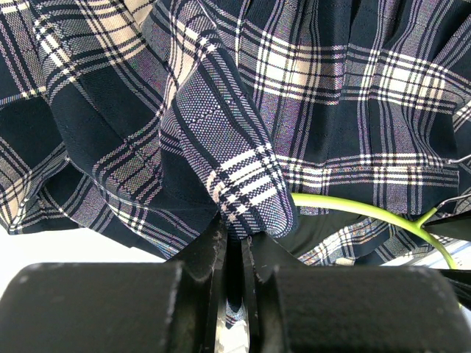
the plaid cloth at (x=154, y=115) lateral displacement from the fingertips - 4.7 centimetres to the left
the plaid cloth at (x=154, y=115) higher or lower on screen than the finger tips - higher
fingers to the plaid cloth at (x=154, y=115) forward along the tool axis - 6.4 centimetres
